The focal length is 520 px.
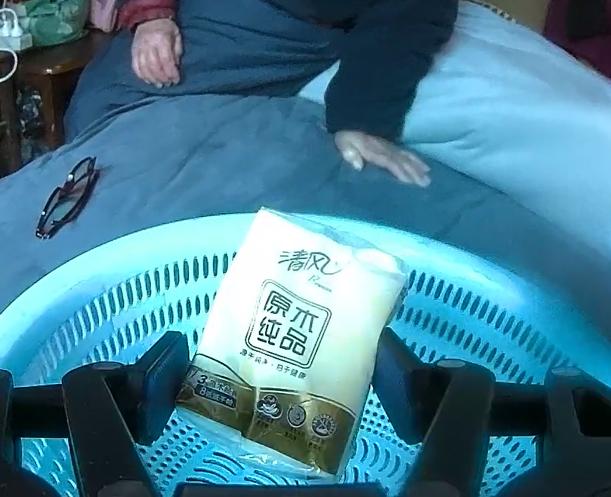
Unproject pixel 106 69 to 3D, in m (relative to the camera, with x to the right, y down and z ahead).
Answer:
(-0.339, -0.304, 0.817)

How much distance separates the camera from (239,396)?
119 millimetres

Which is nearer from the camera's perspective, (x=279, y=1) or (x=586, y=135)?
(x=586, y=135)

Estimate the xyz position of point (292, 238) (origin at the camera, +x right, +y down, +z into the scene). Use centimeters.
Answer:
(-0.3, -0.3, 13.1)

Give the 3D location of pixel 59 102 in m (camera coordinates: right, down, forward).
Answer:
(-0.673, -0.394, 1.292)

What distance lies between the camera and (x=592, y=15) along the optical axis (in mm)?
1416

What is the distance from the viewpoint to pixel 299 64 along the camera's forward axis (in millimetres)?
819

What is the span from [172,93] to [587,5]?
140.6cm

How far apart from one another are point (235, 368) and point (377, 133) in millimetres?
670

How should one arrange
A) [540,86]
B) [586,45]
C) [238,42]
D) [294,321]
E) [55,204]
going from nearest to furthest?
[294,321]
[55,204]
[540,86]
[238,42]
[586,45]

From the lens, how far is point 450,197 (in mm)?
678

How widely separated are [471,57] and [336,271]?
2.314ft

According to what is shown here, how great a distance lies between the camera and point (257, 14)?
779mm

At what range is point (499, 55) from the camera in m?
0.741

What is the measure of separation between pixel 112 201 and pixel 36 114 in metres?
0.979

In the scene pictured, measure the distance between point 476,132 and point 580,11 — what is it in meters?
1.154

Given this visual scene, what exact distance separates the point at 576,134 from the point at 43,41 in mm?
1419

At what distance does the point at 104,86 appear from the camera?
0.792 m

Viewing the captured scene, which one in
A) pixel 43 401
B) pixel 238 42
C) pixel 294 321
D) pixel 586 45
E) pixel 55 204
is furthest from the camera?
pixel 586 45

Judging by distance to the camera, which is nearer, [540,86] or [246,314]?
[246,314]

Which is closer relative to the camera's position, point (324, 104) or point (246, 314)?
point (246, 314)

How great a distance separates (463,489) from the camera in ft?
0.209

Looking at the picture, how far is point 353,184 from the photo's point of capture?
66.3 centimetres
